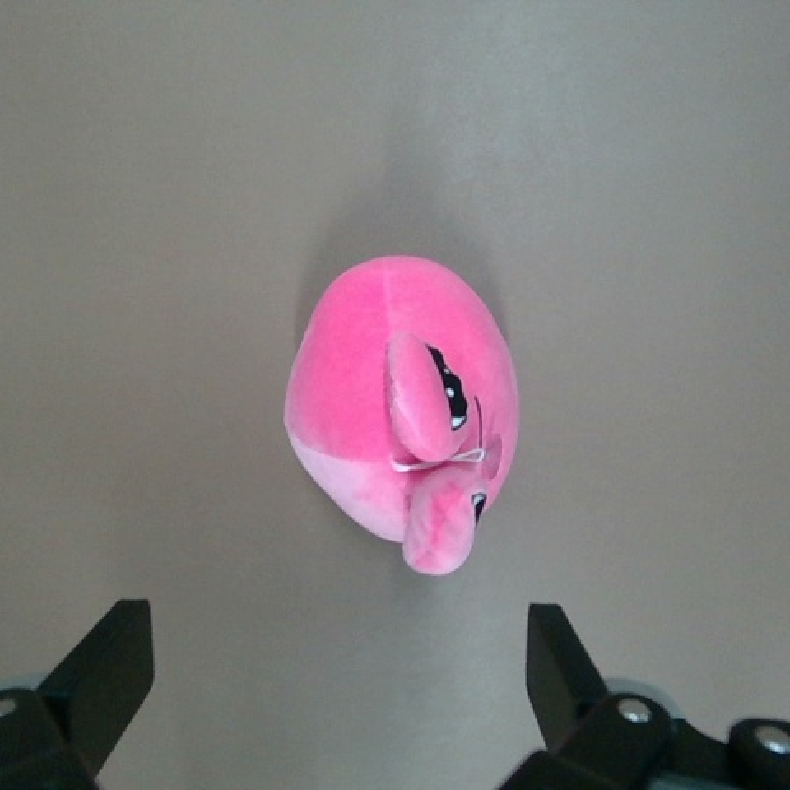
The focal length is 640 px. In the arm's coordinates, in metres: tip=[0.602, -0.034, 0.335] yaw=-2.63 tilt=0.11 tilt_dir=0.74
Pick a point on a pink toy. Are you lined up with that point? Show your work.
Pink toy: pixel (400, 399)
Where the gripper would land: (398, 479)
Gap right in the picture ≈ 0.003 m
Gap up in the picture ≈ 0.046 m
Picture right, in the arm's axes = (cos(yaw), sin(yaw)) = (cos(-2.63), sin(-2.63)) = (-0.872, -0.490)
Picture up, in the arm's axes = (-sin(yaw), cos(yaw)) = (0.490, -0.872)
Move = gap right * picture right + gap up * picture up = 0.003 * (-0.872, -0.490) + 0.046 * (0.490, -0.872) = (0.020, -0.042) m
Target = tip + move = (0.602, -0.034) + (0.020, -0.042) = (0.622, -0.076) m
Distance to move = sqrt(0.020^2 + (-0.042)^2) = 0.047 m
Lined up (within 0.02 m)? 0.047 >= 0.02, so no
